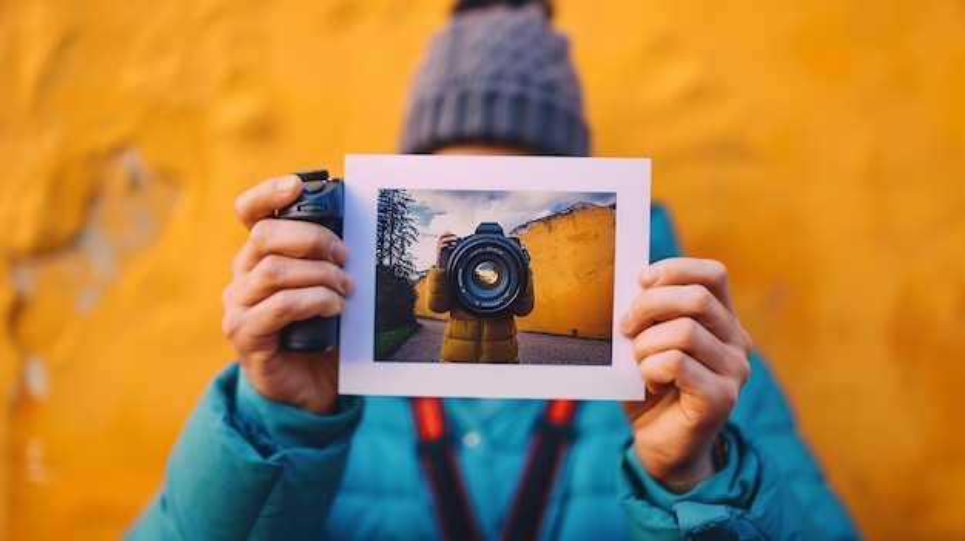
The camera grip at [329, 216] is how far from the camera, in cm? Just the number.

63.3

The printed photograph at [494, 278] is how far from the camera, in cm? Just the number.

64.8

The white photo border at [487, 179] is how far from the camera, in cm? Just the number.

64.4

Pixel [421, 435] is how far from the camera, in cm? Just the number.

77.0

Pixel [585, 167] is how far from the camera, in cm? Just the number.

64.5

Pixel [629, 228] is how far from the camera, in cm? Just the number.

64.3

